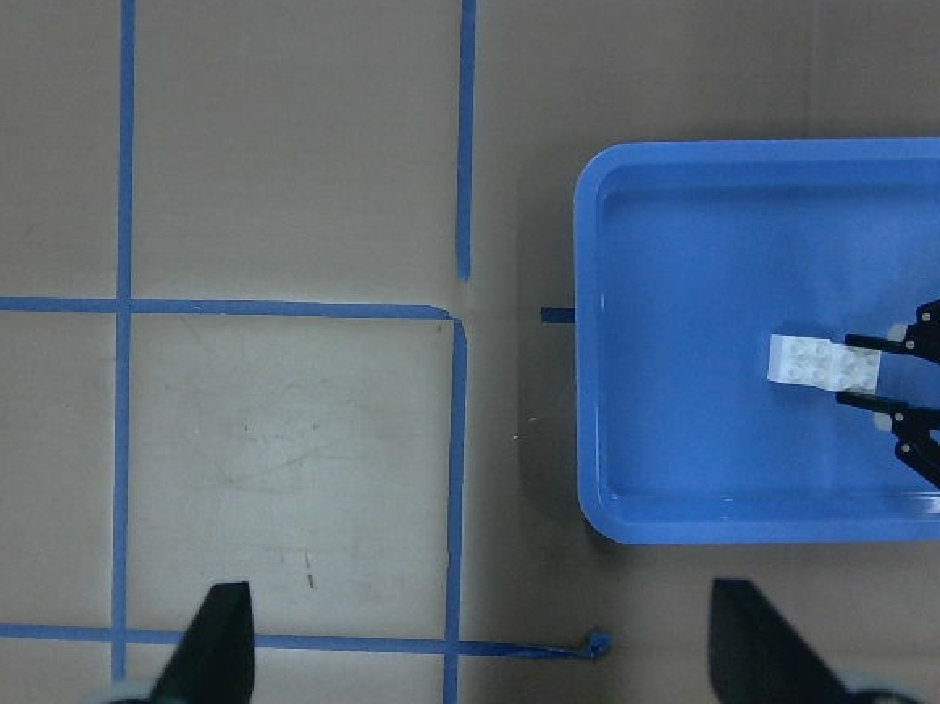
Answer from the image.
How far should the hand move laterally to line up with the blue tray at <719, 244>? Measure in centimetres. Best guess: 18.9 centimetres right.
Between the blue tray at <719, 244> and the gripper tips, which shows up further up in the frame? The blue tray at <719, 244> is further up in the frame.
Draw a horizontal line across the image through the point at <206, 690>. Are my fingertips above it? Yes.
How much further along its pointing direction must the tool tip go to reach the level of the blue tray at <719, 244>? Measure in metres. 0.377 metres from the fingertips.
